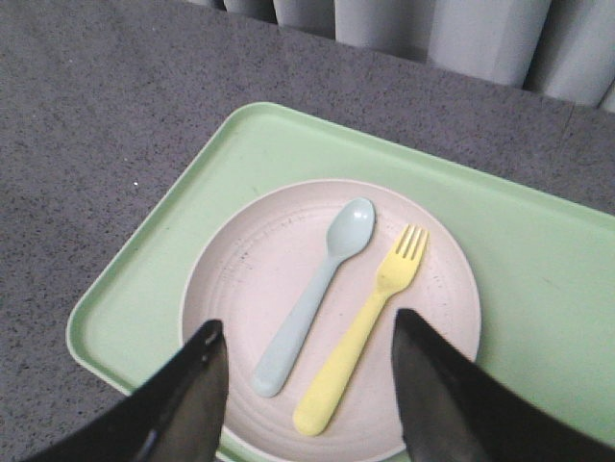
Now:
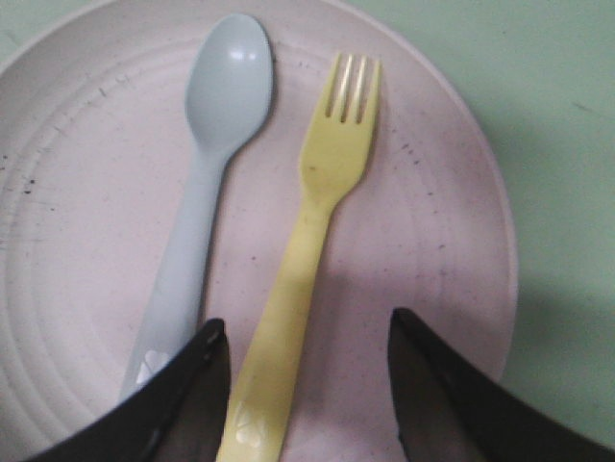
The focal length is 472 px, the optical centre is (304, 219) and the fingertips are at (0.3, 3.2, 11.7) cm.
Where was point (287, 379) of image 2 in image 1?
[343, 378]
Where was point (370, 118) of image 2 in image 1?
[418, 258]
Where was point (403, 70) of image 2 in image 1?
[439, 239]
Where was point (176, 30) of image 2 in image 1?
[332, 199]
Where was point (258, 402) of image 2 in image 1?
[325, 386]
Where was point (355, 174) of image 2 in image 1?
[404, 284]
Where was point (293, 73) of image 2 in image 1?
[384, 230]
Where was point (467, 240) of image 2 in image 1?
[459, 330]
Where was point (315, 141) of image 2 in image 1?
[387, 264]
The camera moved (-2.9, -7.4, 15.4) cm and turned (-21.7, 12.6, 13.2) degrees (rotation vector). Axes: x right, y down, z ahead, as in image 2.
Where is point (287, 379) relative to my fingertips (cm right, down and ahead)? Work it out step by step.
Match in image 1: (343, 378)
Lens distortion: small
With the camera's turn undone = (343, 378) rotated by (21.7, -12.6, -13.2) degrees = (253, 194)
Parallax in y = 194 - 379 = -185 px
Pixels from centre = 194 - 219 = -25 px
Depth = (focal length × move down - pixels from centre × move ahead) / parallax = (472 × (-7.4) - (-25) × 15.4) / (-185) = (-3492.8 - (-385)) / (-185) = -3107.8 / (-185) = 16.8 cm
Right of the camera = (x - centre x) × depth / focal length = (287 - 304) × 16.8 / 472 = -0.6 cm
Down from the camera = (y - centre y) × depth / focal length = (379 - 219) × 16.8 / 472 = 5.7 cm
Offset = (right, down, depth) - fingertips = (-0.6, 5.7, 16.8) - (0.3, 3.2, 11.7) = (-0.9, 2.5, 5.1) cm
Between the fingers? no
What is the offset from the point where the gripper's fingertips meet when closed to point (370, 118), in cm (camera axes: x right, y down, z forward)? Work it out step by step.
Match in image 1: (418, 258)
Lens distortion: small
With the camera's turn undone = (418, 258) rotated by (21.7, -12.6, -13.2) degrees = (299, 61)
Parallax in x = 299 - 370 = -71 px
Pixels from centre = 299 - 304 = -5 px
Depth = (focal length × move right - pixels from centre × move ahead) / parallax = (472 × (-2.9) - (-5) × 15.4) / (-71) = (-1368.8 - (-77)) / (-71) = -1291.8 / (-71) = 18.2 cm
Right of the camera = (x - centre x) × depth / focal length = (370 - 304) × 18.2 / 472 = 2.5 cm
Down from the camera = (y - centre y) × depth / focal length = (118 - 219) × 18.2 / 472 = -3.9 cm
Offset = (right, down, depth) - fingertips = (2.5, -3.9, 18.2) - (0.3, 3.2, 11.7) = (2.2, -7.1, 6.5) cm
Between the fingers? no
